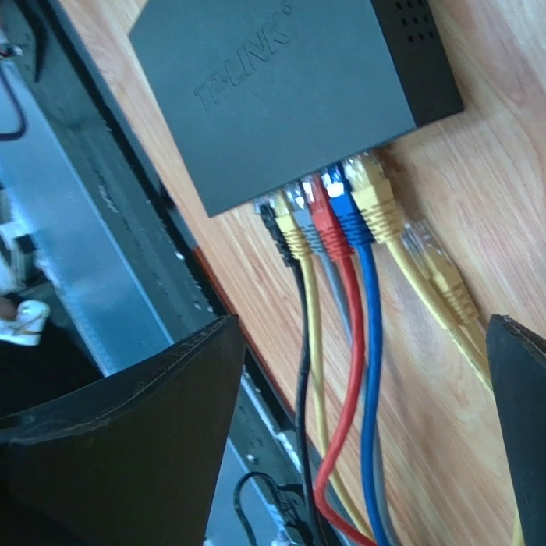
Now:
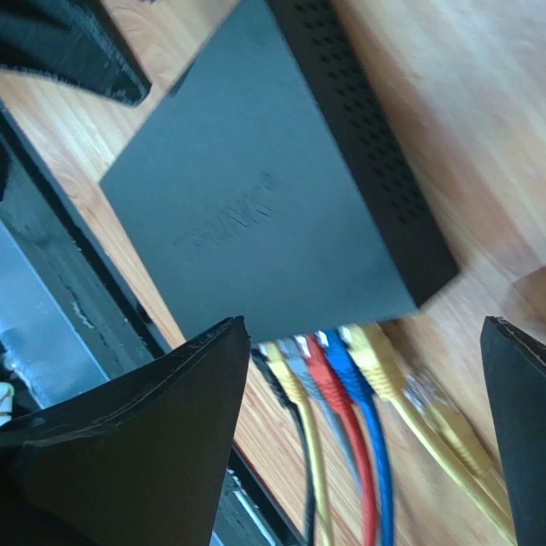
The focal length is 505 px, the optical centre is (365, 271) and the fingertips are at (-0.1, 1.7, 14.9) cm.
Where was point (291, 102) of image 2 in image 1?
out of view
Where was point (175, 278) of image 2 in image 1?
[195, 130]
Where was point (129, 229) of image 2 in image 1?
[155, 85]
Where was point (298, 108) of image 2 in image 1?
out of view
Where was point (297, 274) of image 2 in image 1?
[306, 105]
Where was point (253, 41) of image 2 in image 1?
out of view
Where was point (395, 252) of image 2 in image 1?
[401, 67]
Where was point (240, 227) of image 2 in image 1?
[257, 61]
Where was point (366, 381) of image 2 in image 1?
[365, 224]
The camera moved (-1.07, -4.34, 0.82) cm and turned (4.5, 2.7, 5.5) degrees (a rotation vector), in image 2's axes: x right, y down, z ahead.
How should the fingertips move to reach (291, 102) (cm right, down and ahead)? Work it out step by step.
In image 1: out of view, so can't triangulate
Depth ~ 14.1 cm
Right of the camera = (x - centre x) * depth / focal length = (291 - 365) * 14.1 / 505 = -2.1 cm
Down from the camera = (y - centre y) * depth / focal length = (102 - 271) * 14.1 / 505 = -4.7 cm
Offset = (right, down, depth) - fingertips = (-2.1, -4.7, 14.1) - (-0.1, 1.7, 14.9) = (-2.0, -6.4, -0.8) cm
If I closed now, would that point be between the fingertips? no
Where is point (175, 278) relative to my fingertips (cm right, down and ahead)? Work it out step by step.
In image 1: (195, 130)
Lens distortion: small
Without the rotation = (195, 130) rotated by (-4.5, -2.7, -5.5) degrees = (160, 188)
Shift in y = 188 - 278 = -90 px
Pixels from centre = 188 - 271 = -83 px
Depth = (focal length * move down - pixels from centre * move ahead) / shift = (505 * (-4.34) - (-83) * 0.82) / (-90) = (-2191.7 - (-68.06)) / (-90) = -2123.64 / (-90) = 23.6 cm
Right of the camera = (x - centre x) * depth / focal length = (175 - 365) * 23.6 / 505 = -8.9 cm
Down from the camera = (y - centre y) * depth / focal length = (278 - 271) * 23.6 / 505 = 0.3 cm
Offset = (right, down, depth) - fingertips = (-8.9, 0.3, 23.6) - (-0.1, 1.7, 14.9) = (-8.8, -1.4, 8.7) cm
If I closed now, would that point be between the fingertips? no
